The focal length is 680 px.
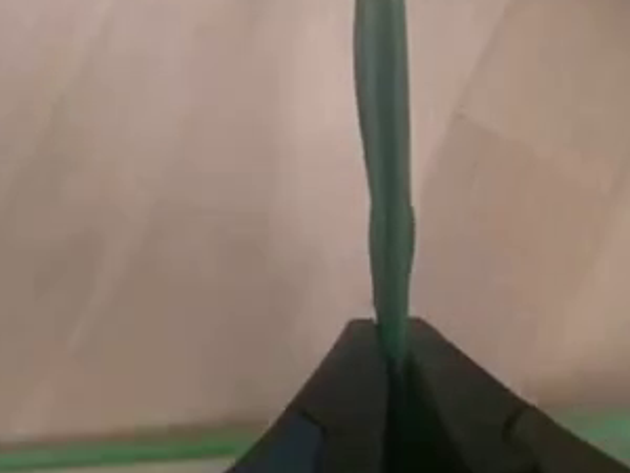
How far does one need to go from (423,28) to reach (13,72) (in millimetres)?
76

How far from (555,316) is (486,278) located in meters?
0.020

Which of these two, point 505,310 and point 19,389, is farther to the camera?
point 505,310

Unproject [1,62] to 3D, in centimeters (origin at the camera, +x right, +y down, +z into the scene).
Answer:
(-5.3, -2.9, 11.3)

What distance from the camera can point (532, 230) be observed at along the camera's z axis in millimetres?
147

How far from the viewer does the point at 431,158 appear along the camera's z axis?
13.8 cm

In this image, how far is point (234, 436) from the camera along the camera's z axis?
0.132 m

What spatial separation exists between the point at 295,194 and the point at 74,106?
0.140 feet

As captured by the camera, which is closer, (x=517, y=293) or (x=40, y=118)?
(x=40, y=118)

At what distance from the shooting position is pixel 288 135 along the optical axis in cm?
12.9

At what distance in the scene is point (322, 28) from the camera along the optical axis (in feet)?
0.423

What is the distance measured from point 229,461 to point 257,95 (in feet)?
0.231

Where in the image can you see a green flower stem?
(381, 101)

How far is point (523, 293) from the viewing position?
14.8cm

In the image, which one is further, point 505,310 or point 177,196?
point 505,310

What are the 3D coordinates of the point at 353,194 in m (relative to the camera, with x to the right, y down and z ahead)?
(0.008, -0.008, 0.134)

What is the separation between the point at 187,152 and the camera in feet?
0.406

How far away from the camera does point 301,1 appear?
12.7 cm
